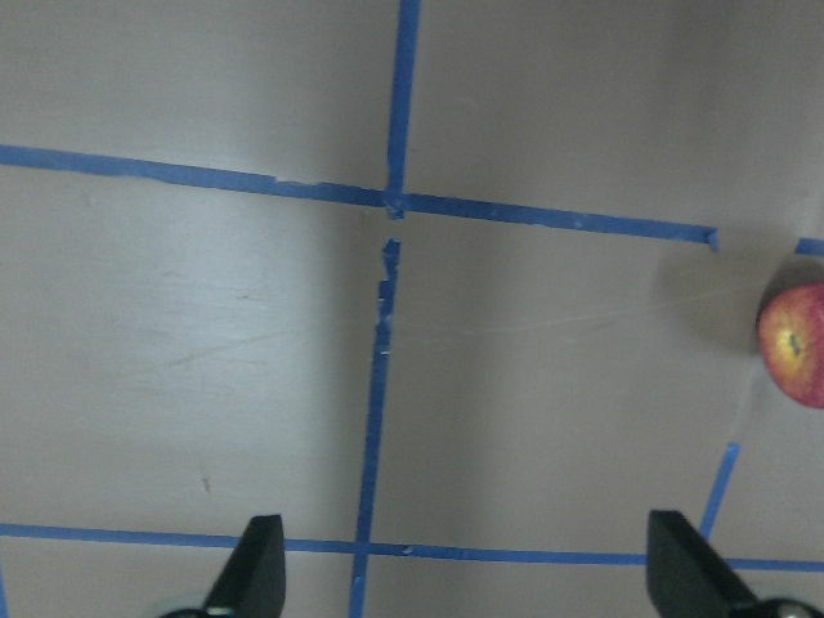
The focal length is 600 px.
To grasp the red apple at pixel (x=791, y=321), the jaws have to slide right.
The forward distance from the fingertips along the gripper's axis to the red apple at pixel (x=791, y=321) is 19 cm.
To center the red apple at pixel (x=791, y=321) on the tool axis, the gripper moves 21 cm to the right and 3 cm up.
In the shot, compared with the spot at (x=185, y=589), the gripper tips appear higher.
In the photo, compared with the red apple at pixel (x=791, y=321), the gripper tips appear lower.
